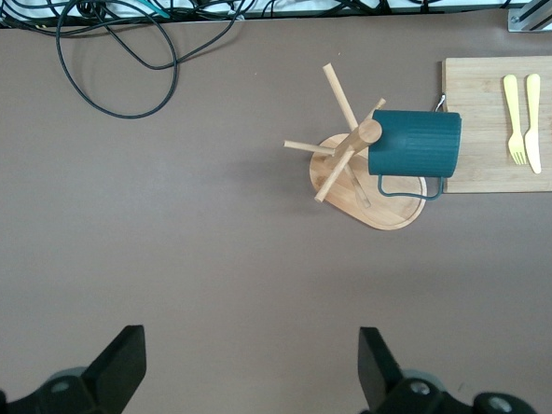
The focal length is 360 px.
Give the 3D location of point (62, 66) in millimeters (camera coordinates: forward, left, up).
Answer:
(664, 396, 260)

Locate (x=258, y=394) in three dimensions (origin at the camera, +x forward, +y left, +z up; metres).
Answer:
(0.662, 0.032, -0.348)

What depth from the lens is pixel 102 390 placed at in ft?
0.373

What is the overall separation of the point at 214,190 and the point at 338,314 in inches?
12.61

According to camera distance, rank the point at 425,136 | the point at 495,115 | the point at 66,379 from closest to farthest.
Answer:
1. the point at 66,379
2. the point at 425,136
3. the point at 495,115

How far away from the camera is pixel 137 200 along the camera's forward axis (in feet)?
2.177

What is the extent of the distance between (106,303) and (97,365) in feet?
2.025

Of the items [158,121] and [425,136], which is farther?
[158,121]

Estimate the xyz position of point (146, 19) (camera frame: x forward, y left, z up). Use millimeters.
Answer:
(660, 236, 344)

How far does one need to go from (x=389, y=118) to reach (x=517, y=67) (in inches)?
16.37

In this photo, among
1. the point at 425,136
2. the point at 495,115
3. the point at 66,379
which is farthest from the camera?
the point at 495,115

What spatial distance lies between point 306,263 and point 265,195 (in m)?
0.145

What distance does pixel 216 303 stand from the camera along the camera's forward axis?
0.662m

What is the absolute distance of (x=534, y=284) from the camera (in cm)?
65.6

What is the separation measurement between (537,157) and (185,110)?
0.635 m

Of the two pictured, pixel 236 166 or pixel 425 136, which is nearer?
pixel 425 136

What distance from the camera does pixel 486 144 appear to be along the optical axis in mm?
640

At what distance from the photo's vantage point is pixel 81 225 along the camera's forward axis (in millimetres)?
664

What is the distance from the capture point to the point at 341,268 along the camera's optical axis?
2.166 feet

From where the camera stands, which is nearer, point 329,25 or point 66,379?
point 66,379

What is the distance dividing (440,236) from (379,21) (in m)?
0.406

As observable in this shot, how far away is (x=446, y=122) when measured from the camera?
1.278 feet

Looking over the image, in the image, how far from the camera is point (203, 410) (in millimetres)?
663
